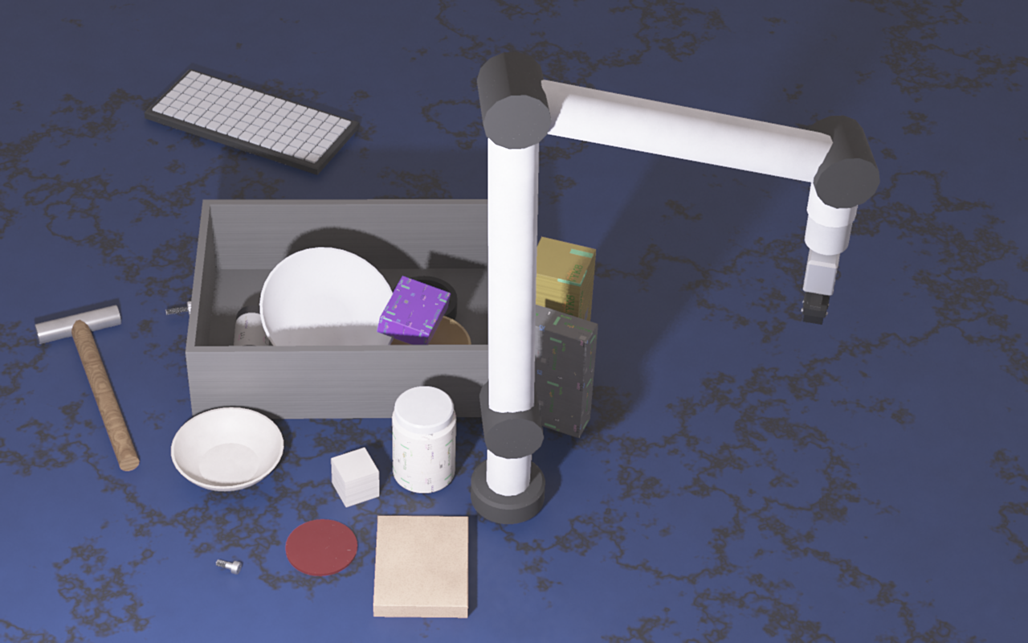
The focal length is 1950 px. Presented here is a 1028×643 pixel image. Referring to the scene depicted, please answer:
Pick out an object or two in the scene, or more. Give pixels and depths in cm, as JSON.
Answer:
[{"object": "bowl", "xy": [227, 448], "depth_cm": 248.0}]

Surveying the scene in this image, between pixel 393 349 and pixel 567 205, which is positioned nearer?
pixel 393 349

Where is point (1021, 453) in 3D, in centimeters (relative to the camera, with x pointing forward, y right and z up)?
(252.6, 65.6, -17.1)

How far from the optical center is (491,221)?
2.115 meters

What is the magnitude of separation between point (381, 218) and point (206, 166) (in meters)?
0.365

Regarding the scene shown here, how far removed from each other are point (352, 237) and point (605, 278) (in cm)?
35.9

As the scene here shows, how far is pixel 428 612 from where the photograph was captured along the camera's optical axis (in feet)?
7.516

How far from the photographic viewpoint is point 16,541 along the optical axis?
2.361m

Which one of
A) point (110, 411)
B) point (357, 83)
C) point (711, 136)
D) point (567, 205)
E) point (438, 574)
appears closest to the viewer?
point (711, 136)

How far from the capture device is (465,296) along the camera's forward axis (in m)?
2.707

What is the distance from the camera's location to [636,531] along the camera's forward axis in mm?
2406

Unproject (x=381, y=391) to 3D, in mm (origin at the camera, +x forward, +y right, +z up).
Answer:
(2502, -170, -90)

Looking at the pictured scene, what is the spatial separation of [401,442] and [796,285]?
67.8 cm

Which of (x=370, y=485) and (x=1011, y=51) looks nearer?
(x=370, y=485)

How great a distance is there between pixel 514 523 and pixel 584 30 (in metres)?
1.081

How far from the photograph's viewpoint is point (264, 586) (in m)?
2.323

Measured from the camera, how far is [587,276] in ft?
8.149

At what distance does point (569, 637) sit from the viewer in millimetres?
2282
